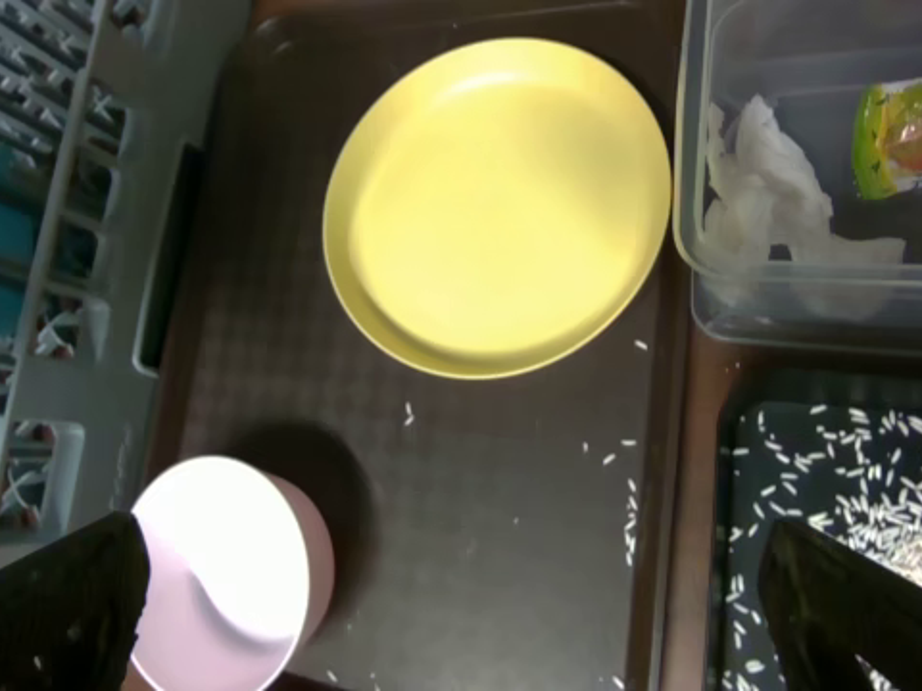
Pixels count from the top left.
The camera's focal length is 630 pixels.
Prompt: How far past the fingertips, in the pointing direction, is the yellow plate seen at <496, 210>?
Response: 0.266 m

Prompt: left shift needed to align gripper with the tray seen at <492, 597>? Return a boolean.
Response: False

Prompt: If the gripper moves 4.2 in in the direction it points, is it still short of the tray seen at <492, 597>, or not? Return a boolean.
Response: True

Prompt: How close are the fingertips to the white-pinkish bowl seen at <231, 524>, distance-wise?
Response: 0.290 m

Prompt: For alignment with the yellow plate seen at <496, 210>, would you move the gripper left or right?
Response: Right

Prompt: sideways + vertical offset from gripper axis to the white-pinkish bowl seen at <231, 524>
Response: 0.122 m to the left, then 0.168 m down

